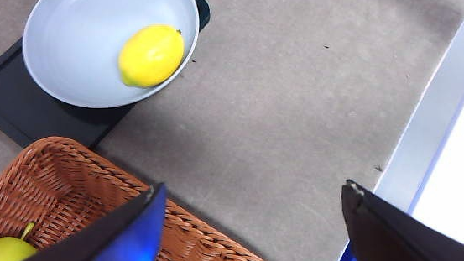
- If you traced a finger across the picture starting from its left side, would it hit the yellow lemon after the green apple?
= yes
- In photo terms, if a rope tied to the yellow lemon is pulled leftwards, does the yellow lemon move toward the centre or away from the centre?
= away from the centre
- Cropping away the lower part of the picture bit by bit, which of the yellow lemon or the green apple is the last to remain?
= the yellow lemon
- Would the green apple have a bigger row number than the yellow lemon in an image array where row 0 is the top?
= yes
